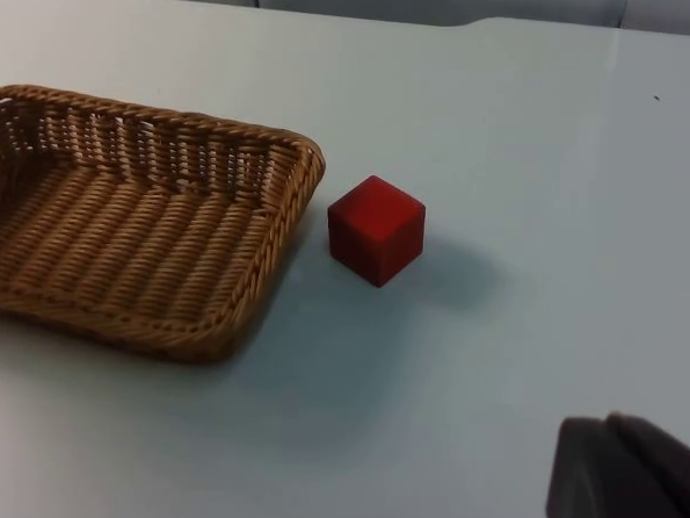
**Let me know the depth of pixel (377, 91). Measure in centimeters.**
About 68.0 cm

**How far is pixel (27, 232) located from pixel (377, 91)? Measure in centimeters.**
About 33.7 cm

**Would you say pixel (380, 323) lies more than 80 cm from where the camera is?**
Nope

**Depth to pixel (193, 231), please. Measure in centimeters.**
About 53.6 cm

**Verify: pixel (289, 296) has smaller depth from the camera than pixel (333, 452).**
Nope

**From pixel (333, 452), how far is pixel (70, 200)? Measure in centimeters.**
About 30.6 cm

